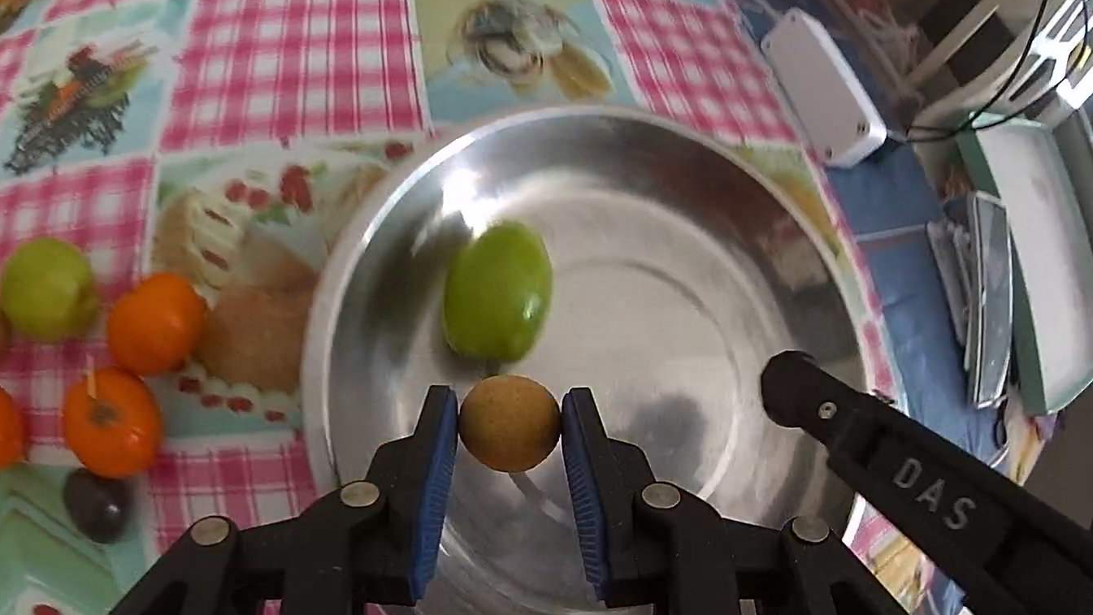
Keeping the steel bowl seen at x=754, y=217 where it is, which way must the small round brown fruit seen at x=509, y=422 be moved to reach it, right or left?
right
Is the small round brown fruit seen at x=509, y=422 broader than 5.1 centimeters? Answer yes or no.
no
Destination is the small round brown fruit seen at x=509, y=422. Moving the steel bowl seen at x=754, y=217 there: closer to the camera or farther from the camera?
closer
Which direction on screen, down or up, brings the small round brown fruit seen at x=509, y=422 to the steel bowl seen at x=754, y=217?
up
